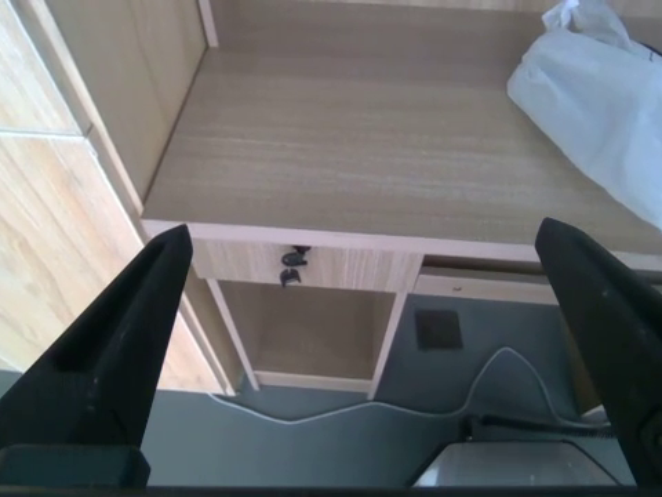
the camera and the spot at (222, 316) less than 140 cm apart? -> yes
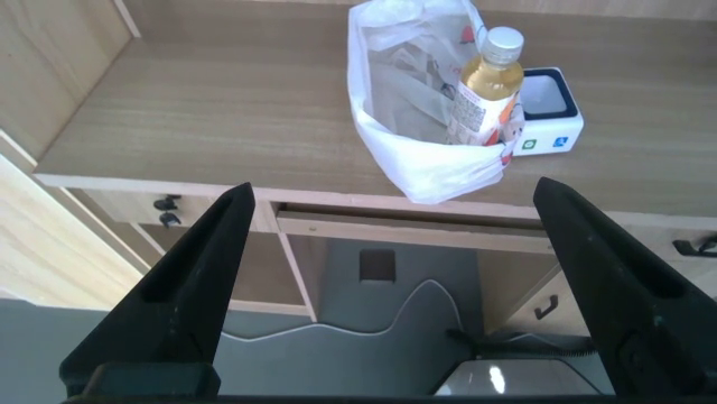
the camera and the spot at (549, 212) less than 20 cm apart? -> yes
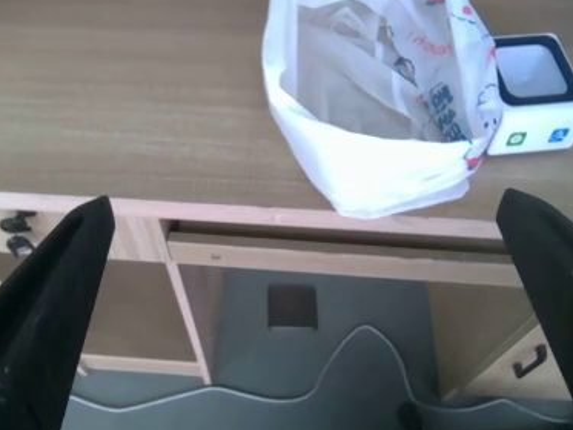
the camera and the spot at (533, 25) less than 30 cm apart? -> no
